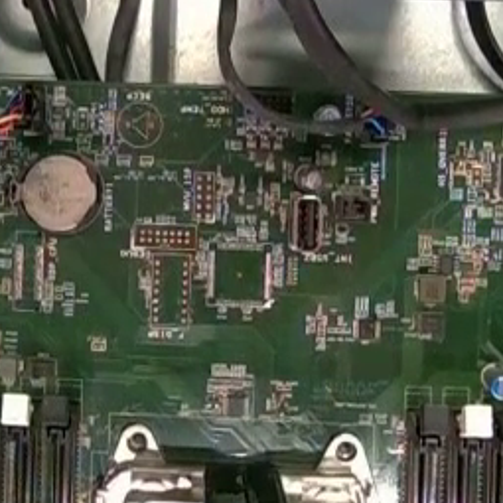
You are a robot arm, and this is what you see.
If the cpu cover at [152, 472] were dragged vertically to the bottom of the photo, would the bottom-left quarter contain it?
yes
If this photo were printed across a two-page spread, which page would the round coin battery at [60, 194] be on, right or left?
left
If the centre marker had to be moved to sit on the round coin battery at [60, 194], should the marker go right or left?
left
